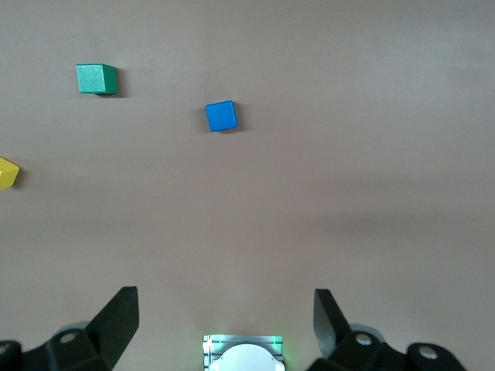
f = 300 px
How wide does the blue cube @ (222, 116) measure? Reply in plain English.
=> I'd say 5.5 cm.
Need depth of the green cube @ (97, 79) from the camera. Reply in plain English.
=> 52.8 cm from the camera.
